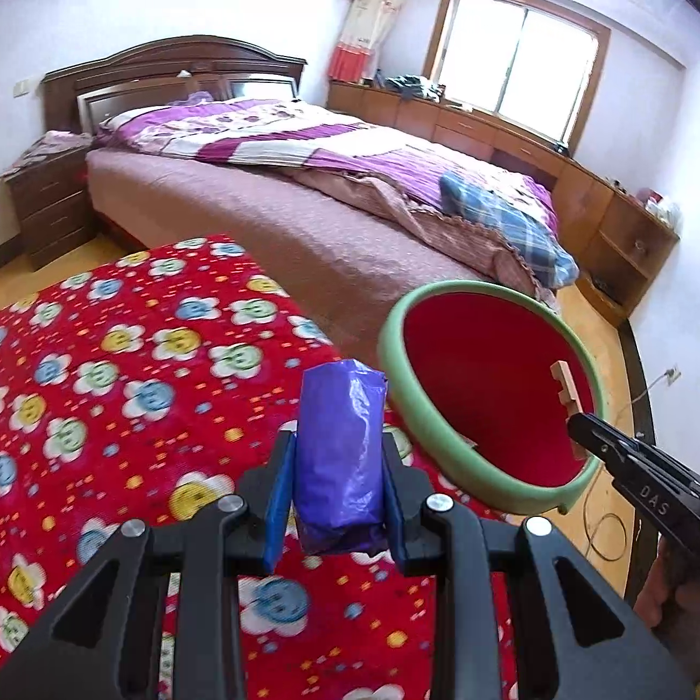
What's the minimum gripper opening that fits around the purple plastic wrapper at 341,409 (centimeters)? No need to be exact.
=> About 3 cm.
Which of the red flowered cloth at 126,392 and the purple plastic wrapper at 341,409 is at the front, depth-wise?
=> The purple plastic wrapper.
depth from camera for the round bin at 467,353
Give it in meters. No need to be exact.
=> About 0.38 m.
